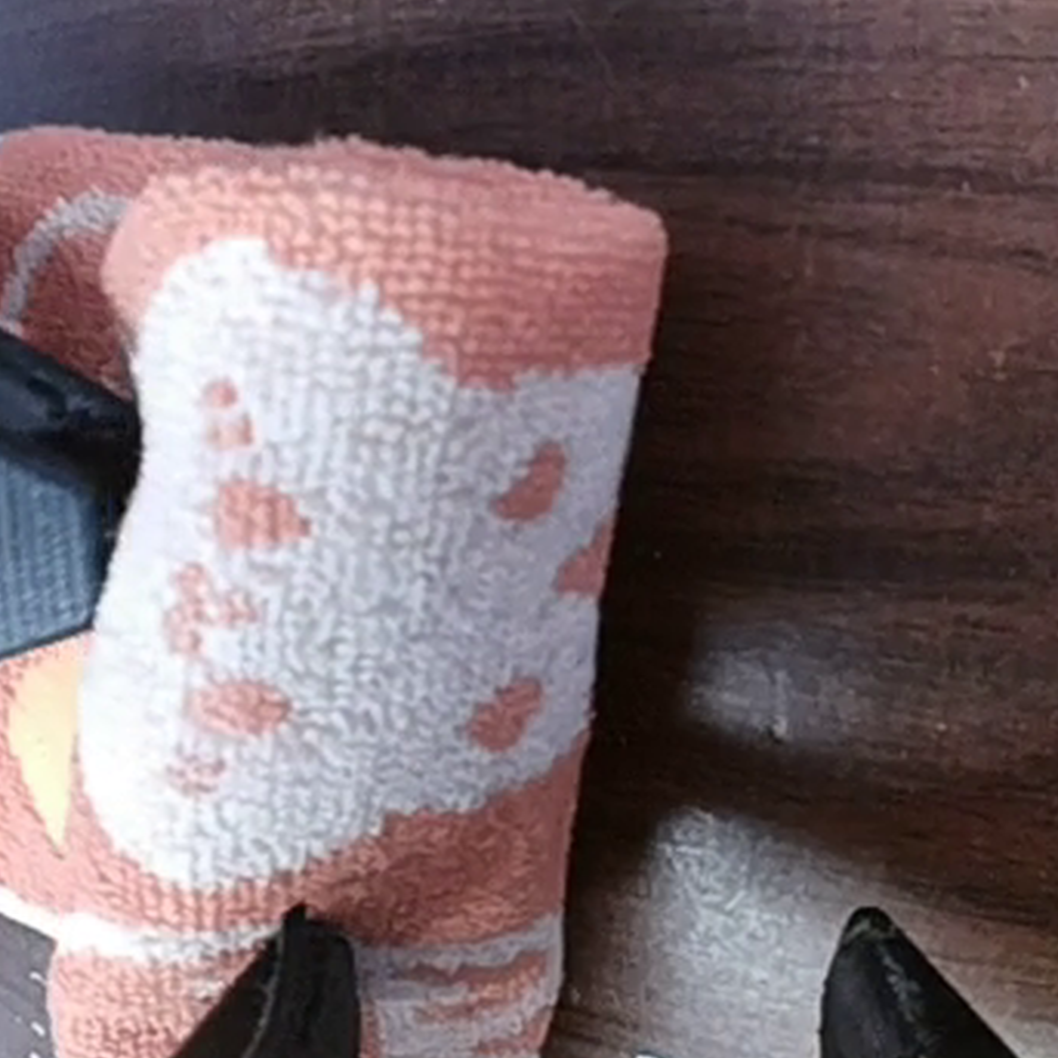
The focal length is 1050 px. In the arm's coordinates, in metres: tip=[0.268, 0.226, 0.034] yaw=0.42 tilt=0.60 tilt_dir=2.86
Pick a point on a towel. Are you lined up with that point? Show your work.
Towel: pixel (322, 704)
Spot straight below the gripper: (680, 866)
Gap right in the picture ≈ -0.009 m
Gap up in the picture ≈ 0.034 m
Picture right, in the arm's axes = (cos(yaw), sin(yaw)) = (cos(0.42), sin(0.42)) = (0.913, 0.408)
Picture up, in the arm's axes = (-sin(yaw), cos(yaw)) = (-0.408, 0.913)
Move = gap right × picture right + gap up × picture up = -0.009 × (0.913, 0.408) + 0.034 × (-0.408, 0.913) = (-0.022, 0.027) m
Target = tip + move = (0.268, 0.226) + (-0.022, 0.027) = (0.246, 0.253) m
Length of the move = √((-0.022)² + 0.027²) = 0.035 m
Lined up (within 0.02 m)? 0.035 ≥ 0.02, so no
